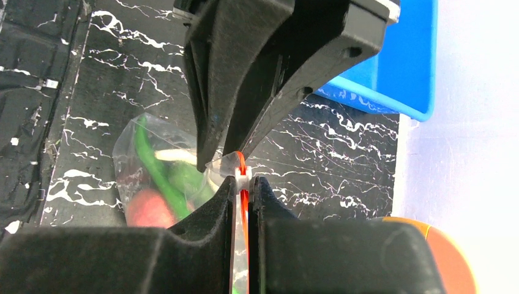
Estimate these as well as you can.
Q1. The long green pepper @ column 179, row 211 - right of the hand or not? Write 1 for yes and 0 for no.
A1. 0

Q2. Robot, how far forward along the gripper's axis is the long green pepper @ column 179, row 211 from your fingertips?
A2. Counting only the direction the gripper points, the long green pepper @ column 179, row 211 is ahead of the jaw tips by 0.045 m.

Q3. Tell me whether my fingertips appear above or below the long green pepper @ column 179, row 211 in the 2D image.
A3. The fingertips appear above the long green pepper @ column 179, row 211 in the 2D image.

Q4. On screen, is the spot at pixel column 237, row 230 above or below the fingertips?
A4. The spot at pixel column 237, row 230 appears below the fingertips in the photo.

